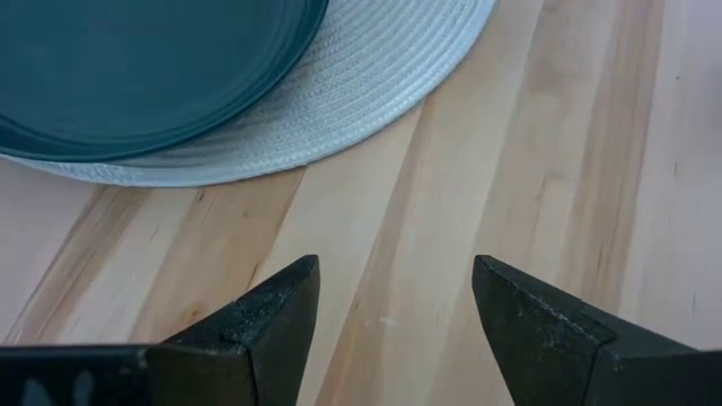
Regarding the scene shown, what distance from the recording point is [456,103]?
196mm

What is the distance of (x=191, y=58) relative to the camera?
0.590 ft

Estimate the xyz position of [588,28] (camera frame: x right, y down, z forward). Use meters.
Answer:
(0.133, -0.106, 0.215)

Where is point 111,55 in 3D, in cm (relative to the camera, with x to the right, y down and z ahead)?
(-12.5, -7.5, 17.9)

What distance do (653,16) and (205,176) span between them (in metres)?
0.276

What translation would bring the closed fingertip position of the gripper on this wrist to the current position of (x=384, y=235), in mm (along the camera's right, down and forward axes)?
(-1, -5, 67)

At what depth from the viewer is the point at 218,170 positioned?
17.4 centimetres

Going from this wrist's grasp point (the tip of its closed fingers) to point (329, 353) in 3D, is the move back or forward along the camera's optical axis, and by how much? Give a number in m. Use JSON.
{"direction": "forward", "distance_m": 0.053}

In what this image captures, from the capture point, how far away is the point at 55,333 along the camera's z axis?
0.154m

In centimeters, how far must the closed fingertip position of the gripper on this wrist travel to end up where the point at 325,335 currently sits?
7.3

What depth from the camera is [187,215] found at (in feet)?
0.557

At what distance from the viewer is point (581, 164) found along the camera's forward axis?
0.640 ft

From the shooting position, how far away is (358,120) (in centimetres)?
18.6

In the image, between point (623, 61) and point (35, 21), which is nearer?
point (35, 21)

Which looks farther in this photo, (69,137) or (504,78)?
(504,78)

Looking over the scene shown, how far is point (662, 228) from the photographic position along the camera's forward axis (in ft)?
0.628

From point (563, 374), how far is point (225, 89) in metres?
0.177

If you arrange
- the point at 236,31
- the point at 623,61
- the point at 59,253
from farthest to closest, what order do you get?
1. the point at 623,61
2. the point at 236,31
3. the point at 59,253

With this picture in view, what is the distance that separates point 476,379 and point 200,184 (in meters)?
0.157

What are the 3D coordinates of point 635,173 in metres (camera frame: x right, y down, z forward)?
(0.148, -0.018, 0.197)

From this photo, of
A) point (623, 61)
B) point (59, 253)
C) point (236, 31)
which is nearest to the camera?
point (59, 253)

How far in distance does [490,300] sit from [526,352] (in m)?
0.018

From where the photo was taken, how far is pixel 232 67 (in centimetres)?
17.9

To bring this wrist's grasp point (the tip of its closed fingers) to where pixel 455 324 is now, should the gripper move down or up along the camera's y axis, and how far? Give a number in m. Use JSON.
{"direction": "down", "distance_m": 0.036}

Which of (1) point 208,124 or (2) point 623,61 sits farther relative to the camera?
(2) point 623,61

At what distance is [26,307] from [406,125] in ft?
0.625
